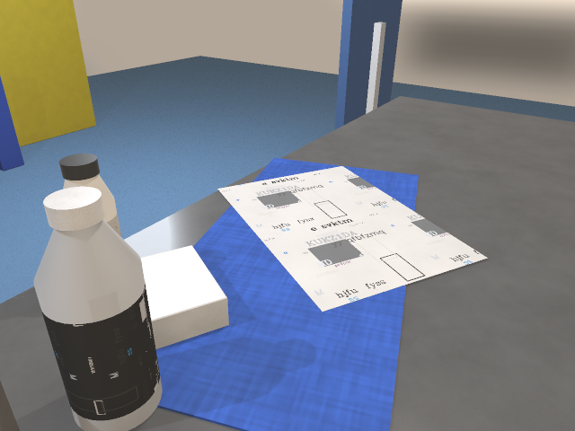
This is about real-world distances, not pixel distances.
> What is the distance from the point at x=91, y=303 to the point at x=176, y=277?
About 155 mm
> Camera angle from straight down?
About 62°
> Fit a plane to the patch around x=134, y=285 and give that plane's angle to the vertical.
About 0°
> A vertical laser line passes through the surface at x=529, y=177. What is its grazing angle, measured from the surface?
About 90°
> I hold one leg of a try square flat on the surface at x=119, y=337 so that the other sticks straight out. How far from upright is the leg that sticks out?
About 90°
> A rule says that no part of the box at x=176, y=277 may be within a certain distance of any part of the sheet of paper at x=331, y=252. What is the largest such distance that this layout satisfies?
About 83 mm
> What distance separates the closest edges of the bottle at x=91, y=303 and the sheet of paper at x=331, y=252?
About 152 mm
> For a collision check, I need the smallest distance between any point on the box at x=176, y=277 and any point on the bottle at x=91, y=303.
About 19 mm
